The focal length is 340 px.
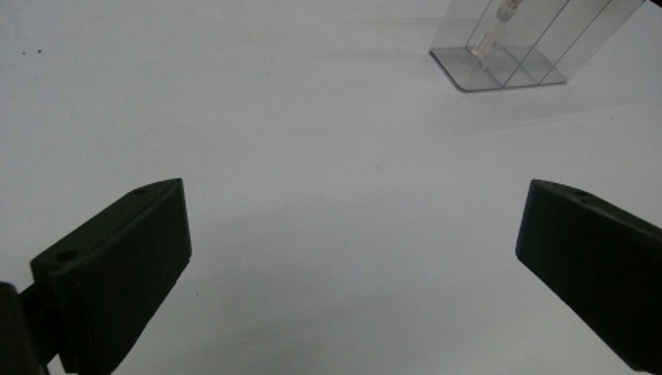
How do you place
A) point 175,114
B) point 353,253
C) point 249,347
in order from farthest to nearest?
point 175,114, point 353,253, point 249,347

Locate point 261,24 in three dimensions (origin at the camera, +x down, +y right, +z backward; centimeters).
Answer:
(-13.4, -5.7, -27.7)

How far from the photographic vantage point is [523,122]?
0.869ft

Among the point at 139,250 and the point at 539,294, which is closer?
the point at 139,250

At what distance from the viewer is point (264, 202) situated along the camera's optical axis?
0.181 meters

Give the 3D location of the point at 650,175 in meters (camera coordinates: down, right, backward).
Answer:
(-0.009, 0.242, -0.256)

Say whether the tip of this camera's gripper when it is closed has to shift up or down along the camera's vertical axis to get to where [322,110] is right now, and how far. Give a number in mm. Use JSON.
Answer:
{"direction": "up", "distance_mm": 55}

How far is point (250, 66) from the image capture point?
24.3 centimetres

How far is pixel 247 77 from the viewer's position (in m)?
0.236

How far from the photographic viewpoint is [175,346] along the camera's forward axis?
13.5cm

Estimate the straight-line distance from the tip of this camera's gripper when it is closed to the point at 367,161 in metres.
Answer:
0.102

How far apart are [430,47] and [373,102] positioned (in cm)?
9.8

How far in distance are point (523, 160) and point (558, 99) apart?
10.2cm

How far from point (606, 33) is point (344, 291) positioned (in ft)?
0.970

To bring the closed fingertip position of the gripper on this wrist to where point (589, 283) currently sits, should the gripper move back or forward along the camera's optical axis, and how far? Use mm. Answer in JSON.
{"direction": "back", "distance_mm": 36}

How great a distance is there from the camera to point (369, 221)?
187 millimetres

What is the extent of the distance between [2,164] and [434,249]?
0.223 m

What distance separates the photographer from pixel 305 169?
0.652 ft

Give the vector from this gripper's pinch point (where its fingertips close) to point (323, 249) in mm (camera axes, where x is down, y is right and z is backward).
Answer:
(29, -14, -60)

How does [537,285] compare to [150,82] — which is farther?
[150,82]

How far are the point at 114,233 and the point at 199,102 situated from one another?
169 millimetres

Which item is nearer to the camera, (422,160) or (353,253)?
(353,253)

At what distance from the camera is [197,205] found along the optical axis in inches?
6.80

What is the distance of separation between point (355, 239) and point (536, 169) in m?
0.148

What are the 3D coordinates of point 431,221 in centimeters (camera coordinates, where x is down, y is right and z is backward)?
(1.9, 5.8, -19.4)

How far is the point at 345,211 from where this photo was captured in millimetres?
187

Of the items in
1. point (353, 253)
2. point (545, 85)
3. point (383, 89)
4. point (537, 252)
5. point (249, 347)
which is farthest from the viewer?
point (545, 85)
